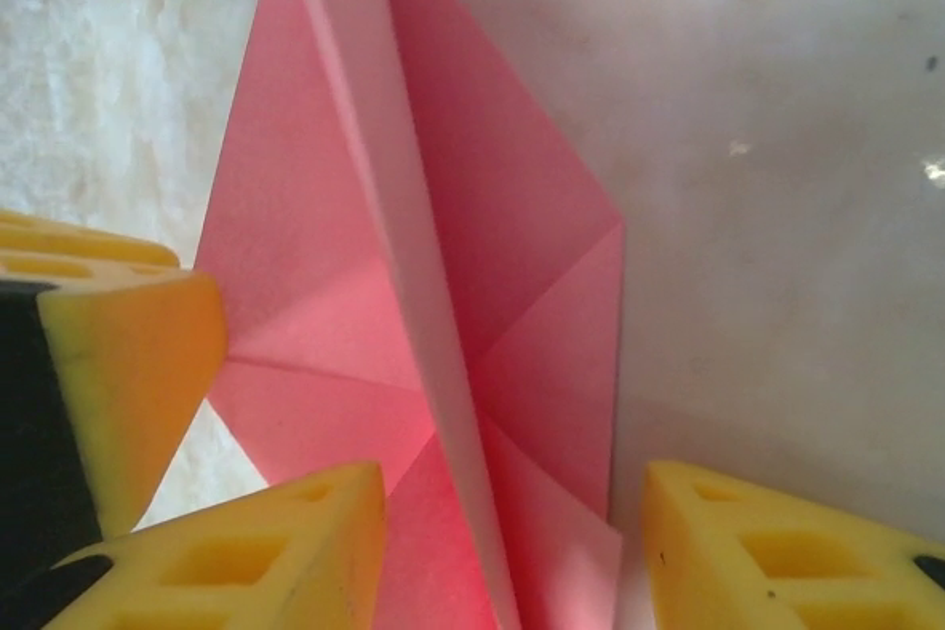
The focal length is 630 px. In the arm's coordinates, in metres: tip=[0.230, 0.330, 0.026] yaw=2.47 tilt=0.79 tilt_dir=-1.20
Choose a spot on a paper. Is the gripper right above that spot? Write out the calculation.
Paper: pixel (478, 279)
Where the gripper would land: (573, 459)
Gap right in the image ~ -0.019 m
Gap up in the image ~ 0.028 m
Image right, in the arm's axes = (cos(yaw), sin(yaw)) = (cos(2.47), sin(2.47)) = (-0.783, 0.622)
Image up, in the arm's axes = (-sin(yaw), cos(yaw)) = (-0.622, -0.783)
Move = gap right * image right + gap up * image up = -0.019 * (-0.783, 0.622) + 0.028 * (-0.622, -0.783) = (-0.003, -0.034) m
New position = tip + move = (0.230, 0.330) + (-0.003, -0.034) = (0.227, 0.296) m
Length of the move = sqrt((-0.003)**2 + (-0.034)**2) = 0.034 m
Lined up (within 0.02 m)? 0.034 >= 0.02, so no
